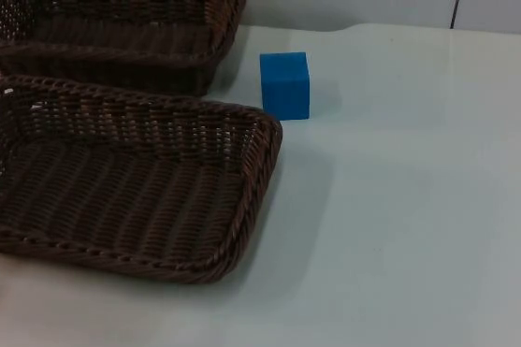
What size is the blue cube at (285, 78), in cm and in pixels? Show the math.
Actual size ≈ 6.6 cm
Edge pixels: (284, 53), (287, 119)
Size in pixels = sqrt((287 - 284)^2 + (119 - 53)^2) = 66 px
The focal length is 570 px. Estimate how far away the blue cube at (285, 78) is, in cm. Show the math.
Distance = focal length * actual size / size in pixels = 570 * 6.6 / 66 = 57.0 cm
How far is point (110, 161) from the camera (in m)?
0.542
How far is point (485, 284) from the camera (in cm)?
46.7
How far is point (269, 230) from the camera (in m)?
0.506
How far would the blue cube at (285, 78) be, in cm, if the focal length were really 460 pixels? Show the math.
Distance = focal length * actual size / size in pixels = 460 * 6.6 / 66 = 46.0 cm
